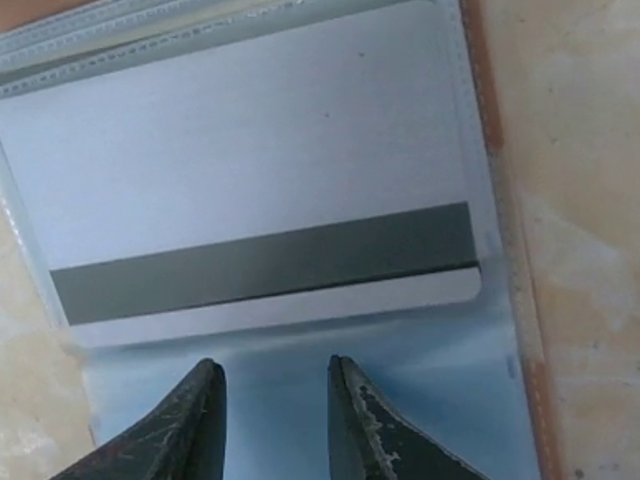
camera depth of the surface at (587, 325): 14 centimetres.
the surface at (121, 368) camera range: 16 centimetres.
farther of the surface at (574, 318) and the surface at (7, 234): The surface at (7, 234).
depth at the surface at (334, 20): 12 centimetres.
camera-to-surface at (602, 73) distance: 14 centimetres.
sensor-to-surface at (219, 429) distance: 13 centimetres.
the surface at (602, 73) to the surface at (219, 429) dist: 10 centimetres.
